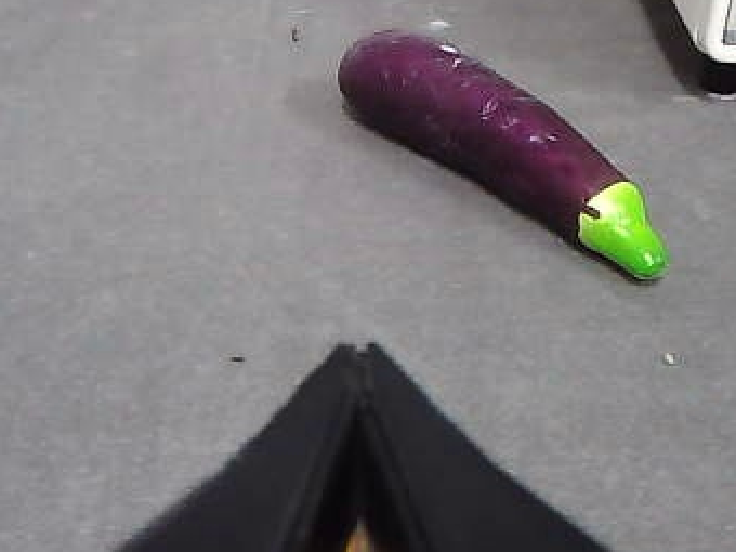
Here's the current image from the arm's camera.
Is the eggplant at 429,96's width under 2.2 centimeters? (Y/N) N
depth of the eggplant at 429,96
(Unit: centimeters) Looks like 38.2 centimeters.
